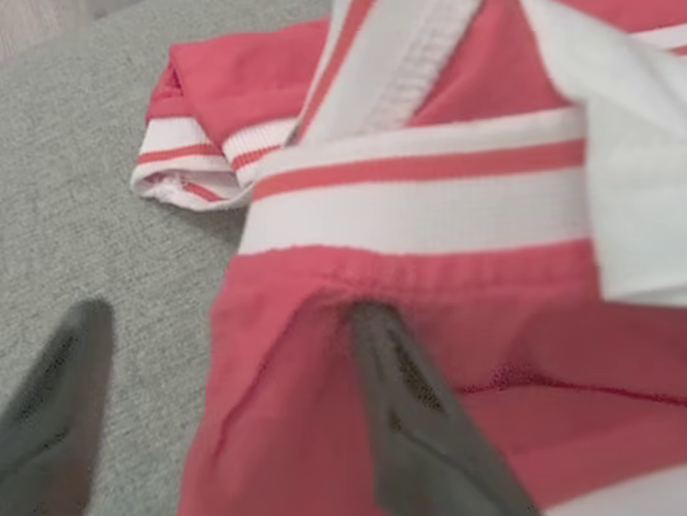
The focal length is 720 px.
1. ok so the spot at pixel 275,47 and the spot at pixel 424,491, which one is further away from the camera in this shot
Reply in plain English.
the spot at pixel 275,47
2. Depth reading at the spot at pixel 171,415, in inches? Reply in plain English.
It's about 5.7 inches away.
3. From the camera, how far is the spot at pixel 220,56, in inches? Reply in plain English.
6.8 inches from the camera.
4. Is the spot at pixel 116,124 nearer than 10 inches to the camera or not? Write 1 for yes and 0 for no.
1
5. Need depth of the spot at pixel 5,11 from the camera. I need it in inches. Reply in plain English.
I'd say 35.3 inches.
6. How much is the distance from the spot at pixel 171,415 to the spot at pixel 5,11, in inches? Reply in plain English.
Close to 36.6 inches.
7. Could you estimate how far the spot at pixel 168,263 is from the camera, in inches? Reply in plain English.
Estimated at 6.6 inches.
